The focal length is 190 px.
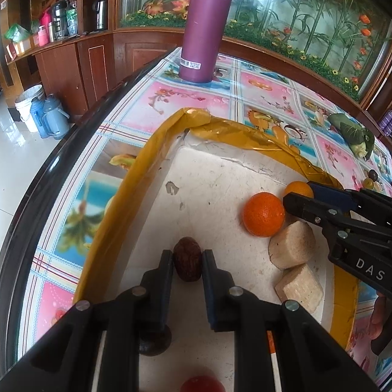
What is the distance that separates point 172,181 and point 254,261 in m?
0.093

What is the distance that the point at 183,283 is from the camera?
0.386 ft

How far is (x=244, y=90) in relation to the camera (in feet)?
0.962

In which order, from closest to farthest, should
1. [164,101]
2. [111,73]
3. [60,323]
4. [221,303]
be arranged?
[60,323] < [221,303] < [164,101] < [111,73]

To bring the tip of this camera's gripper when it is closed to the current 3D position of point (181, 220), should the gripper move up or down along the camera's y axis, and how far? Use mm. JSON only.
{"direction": "up", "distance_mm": 25}

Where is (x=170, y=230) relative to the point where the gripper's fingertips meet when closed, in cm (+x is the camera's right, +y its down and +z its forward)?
(-1.1, -1.8, 0.7)

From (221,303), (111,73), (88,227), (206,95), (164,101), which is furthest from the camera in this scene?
(111,73)

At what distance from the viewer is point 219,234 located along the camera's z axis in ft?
0.463

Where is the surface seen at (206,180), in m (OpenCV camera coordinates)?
(0.009, -0.014, 0.162)

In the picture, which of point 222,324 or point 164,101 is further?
point 164,101

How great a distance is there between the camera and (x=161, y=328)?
57 millimetres

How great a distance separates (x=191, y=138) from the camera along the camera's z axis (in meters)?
0.160

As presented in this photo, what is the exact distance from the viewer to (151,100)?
0.728 feet

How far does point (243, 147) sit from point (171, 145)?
6.5 centimetres

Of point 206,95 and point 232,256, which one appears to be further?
point 206,95

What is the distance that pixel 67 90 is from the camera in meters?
0.929

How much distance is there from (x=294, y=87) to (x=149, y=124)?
1.229ft

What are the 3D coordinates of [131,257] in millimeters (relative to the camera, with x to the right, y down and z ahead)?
(-44, 43, 118)

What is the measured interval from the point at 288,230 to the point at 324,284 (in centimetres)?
8.3

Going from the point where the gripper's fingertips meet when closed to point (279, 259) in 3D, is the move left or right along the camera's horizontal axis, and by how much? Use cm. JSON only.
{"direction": "right", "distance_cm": 7.2}

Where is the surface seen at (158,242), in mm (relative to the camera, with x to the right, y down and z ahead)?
(-27, 33, 128)

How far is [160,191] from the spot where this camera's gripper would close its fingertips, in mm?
55

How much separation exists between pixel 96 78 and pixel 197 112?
128.2 centimetres

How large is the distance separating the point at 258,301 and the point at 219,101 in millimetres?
262

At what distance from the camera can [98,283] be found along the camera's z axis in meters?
0.078

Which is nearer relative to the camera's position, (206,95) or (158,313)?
(158,313)

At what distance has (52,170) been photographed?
0.462ft
